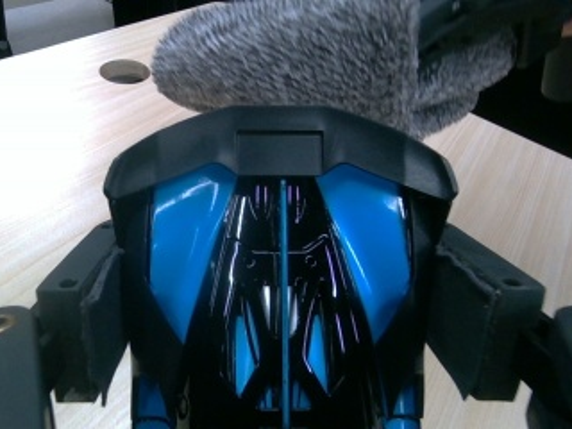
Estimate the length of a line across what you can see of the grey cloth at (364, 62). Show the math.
Physical span ≈ 14.0 cm
Edges: (163, 37), (500, 79)
Span in pixels = √((500 - 163)² + (79 - 37)²) = 340 px
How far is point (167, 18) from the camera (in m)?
0.49
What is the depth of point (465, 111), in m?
0.17
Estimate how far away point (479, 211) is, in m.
0.33
